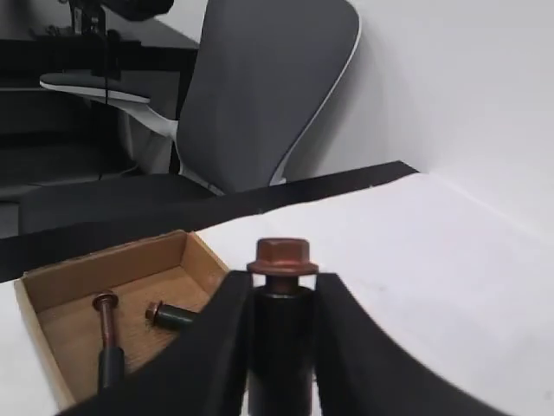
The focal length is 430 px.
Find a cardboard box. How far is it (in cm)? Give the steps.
Position in the image: (38, 291)
Endpoints: (37, 344), (226, 267)
Size in pixels = √((226 − 37)² + (344 − 267)²) = 204 px
Actual size ≈ 15.4 cm
Depth = focal length × actual size / size in pixels = 430 × 15.4 / 204 = 32.5 cm
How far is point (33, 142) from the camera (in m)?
1.97
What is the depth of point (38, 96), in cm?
235.2
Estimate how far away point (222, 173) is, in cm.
102.2
